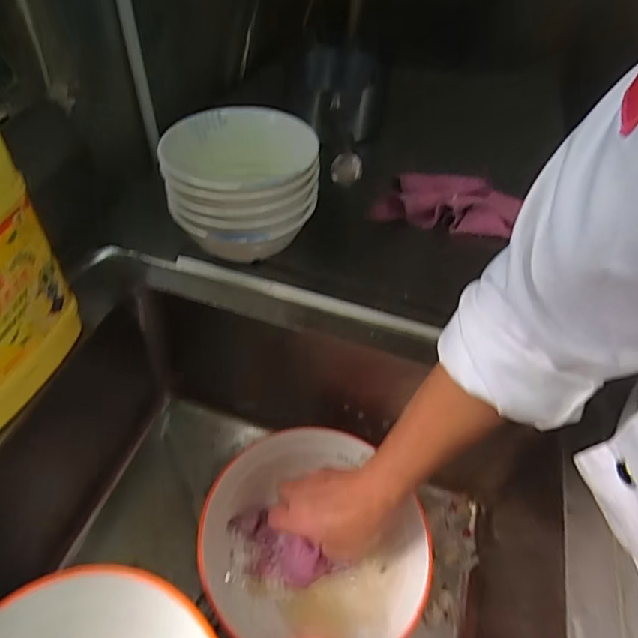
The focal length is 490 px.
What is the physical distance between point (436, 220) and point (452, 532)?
0.34 m

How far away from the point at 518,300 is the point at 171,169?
29.3 cm

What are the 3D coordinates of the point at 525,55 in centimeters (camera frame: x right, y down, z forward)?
(48.3, -62.3, 118.0)

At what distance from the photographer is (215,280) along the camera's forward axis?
495 millimetres

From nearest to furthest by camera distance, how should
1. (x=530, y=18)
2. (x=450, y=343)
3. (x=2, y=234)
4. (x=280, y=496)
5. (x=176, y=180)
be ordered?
1. (x=2, y=234)
2. (x=450, y=343)
3. (x=176, y=180)
4. (x=280, y=496)
5. (x=530, y=18)

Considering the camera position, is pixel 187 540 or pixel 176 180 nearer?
pixel 176 180

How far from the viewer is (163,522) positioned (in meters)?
0.53

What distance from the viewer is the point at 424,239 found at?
1.792 feet

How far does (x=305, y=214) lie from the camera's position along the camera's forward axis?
45.6 cm

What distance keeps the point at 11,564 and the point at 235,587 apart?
269mm

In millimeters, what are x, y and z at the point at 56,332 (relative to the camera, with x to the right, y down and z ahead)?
(-217, 11, 388)

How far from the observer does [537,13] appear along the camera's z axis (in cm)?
108.9

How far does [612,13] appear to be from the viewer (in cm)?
118.2

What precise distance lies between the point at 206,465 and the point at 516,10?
3.622ft

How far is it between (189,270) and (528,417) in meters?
0.34

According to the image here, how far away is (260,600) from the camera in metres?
0.44

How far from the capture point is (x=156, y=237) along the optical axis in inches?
22.72

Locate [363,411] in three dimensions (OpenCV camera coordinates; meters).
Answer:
(0.052, 0.109, 0.591)

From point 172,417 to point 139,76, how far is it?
42.5cm

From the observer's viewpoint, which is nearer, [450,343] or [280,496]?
[450,343]

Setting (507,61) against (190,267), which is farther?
(507,61)

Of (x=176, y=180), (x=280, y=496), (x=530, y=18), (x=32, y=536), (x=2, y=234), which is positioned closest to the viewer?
(x=2, y=234)

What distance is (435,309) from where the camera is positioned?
481mm
